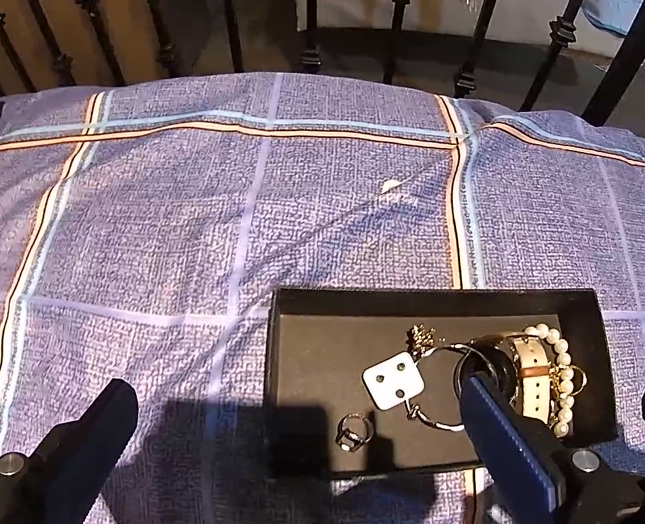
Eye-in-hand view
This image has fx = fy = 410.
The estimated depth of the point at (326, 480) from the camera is 0.19 meters.
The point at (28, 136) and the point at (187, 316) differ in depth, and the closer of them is the point at (187, 316).
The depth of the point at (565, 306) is 0.23 meters.
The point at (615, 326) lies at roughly 0.24 meters from the camera.
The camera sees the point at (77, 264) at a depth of 0.24 meters.
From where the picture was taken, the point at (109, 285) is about 0.24 meters away.
